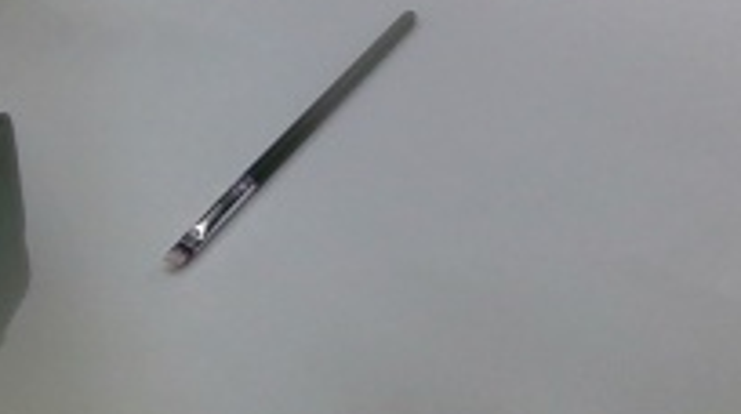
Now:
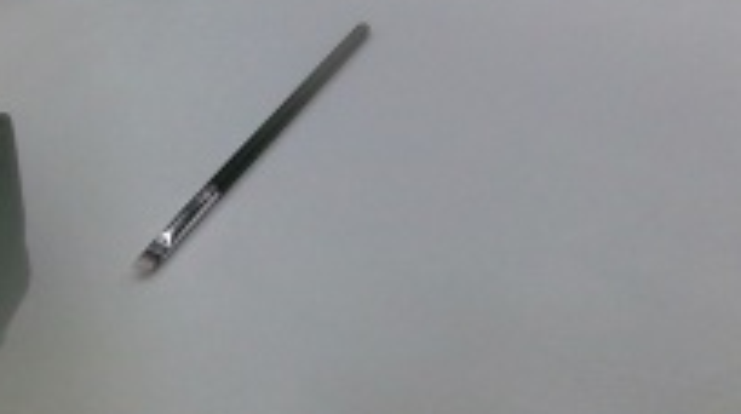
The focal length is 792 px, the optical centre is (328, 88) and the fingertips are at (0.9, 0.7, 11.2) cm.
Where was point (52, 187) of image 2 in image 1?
[75, 179]
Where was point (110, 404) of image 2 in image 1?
[133, 406]
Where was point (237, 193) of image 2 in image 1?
[274, 185]
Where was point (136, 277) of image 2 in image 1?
[166, 271]
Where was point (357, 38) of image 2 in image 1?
[404, 26]
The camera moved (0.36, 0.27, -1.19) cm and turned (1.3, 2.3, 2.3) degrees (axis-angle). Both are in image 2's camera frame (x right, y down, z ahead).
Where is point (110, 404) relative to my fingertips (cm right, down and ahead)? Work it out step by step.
Same point in image 1: (133, 406)
Lens distortion: small
With the camera's turn undone = (133, 406) rotated by (-1.3, -2.3, -2.3) degrees = (110, 439)
Shift in y = 439 - 404 = 35 px
Pixels from centre = 439 - 88 = 351 px
Depth = (focal length × move down - pixels from centre × move ahead) / shift = (792 × 0.27 - 351 × (-1.19)) / 35 = (213.84 - (-417.69)) / 35 = 631.53 / 35 = 18.0 cm
Right of the camera = (x - centre x) × depth / focal length = (110 - 328) × 18.0 / 792 = -5.0 cm
Down from the camera = (y - centre y) × depth / focal length = (404 - 88) × 18.0 / 792 = 7.2 cm
From the fingertips = (right, down, depth) - fingertips = (-5.0, 7.2, 18.0) - (0.9, 0.7, 11.2) = (-5.9, 6.5, 6.8) cm
Between the fingers? no
